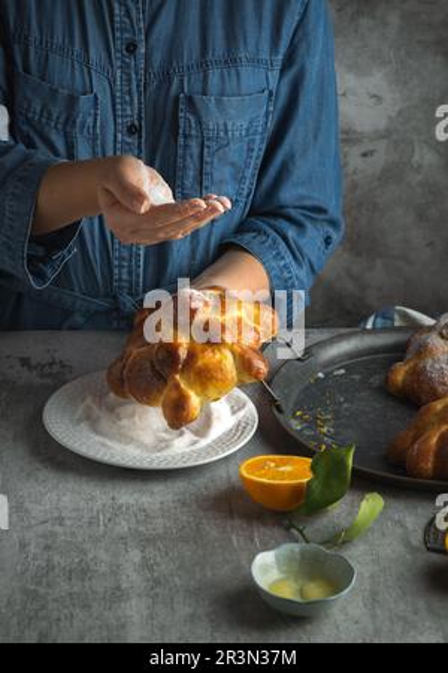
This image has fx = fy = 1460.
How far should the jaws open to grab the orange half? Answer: 0.06 metres
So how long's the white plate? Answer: 0.22 metres
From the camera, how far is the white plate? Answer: 1.50 metres
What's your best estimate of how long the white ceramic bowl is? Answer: 0.09 metres
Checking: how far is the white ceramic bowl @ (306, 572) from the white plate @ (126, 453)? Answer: 0.27 metres
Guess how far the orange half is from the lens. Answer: 1.43 metres
